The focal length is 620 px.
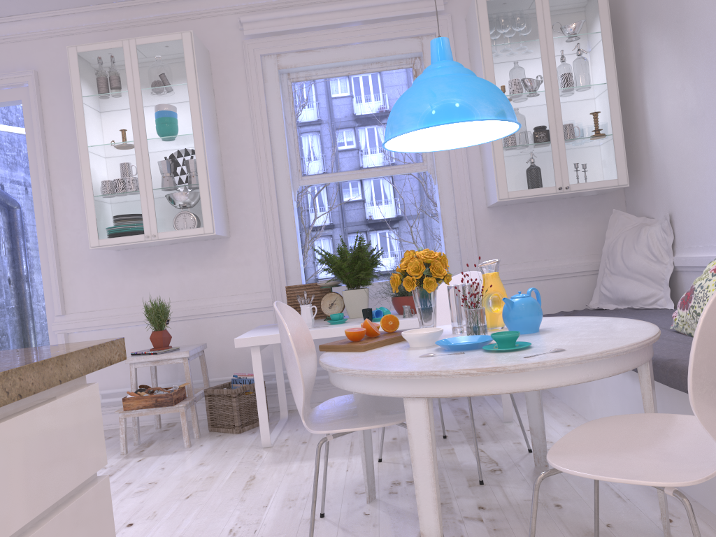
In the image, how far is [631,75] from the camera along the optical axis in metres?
3.95

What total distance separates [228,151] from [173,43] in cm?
78

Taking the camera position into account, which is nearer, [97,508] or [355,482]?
[97,508]

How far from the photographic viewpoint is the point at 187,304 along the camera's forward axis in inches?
171

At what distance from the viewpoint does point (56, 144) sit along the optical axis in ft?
14.4

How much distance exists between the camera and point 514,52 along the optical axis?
3880 millimetres

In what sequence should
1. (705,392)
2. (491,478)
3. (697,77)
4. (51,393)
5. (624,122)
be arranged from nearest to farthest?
(51,393)
(705,392)
(491,478)
(697,77)
(624,122)

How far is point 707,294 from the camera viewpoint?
94.9 inches

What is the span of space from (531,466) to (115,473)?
82.5 inches

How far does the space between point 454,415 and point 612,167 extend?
1.82 meters

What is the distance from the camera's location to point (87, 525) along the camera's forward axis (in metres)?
1.00

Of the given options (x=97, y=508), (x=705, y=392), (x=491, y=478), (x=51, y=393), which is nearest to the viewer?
(x=51, y=393)

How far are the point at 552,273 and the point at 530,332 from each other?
7.32ft

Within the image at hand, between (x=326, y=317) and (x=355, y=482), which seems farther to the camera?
(x=326, y=317)

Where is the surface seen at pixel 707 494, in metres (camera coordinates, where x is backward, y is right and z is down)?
(-2.04, 1.15, 0.74)

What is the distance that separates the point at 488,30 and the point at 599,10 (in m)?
0.70

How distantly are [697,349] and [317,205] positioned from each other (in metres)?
6.67

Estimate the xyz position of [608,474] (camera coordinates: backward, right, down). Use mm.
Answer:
(-1268, 513, 421)

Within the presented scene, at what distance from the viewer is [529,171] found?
388 centimetres

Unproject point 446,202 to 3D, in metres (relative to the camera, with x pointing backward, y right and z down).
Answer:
(-4.33, 0.62, -0.46)

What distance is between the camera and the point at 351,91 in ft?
14.6

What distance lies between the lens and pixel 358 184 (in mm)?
7653
